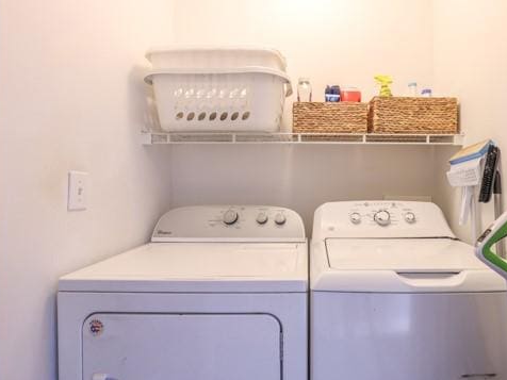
How far does the light switch plate located at (x=78, y=191) lie from the point of view of this shot (meters)?
1.28
How far does the white laundry basket located at (x=221, y=99) lie from the point of view of this shot (meters)?
1.60
How far does point (x=11, y=190) lie from the point of view of this shot (meters)?
1.04
How far does the dryer control panel located at (x=230, y=225) lie from the point of view of this shot (meters)?
1.76
How far does the wicker storage basket located at (x=413, y=115) lie from the point of view of this shot (meters)?
1.69
How far does the wire shelf located at (x=301, y=138) lie from the point of view of this shot (meters)?
1.75
Give the 3D distance separating point (x=389, y=133) and the light switch plate located at (x=78, y=191). Use meters.
1.15
Point (x=389, y=133) is how far from the camera (meters)?
1.69
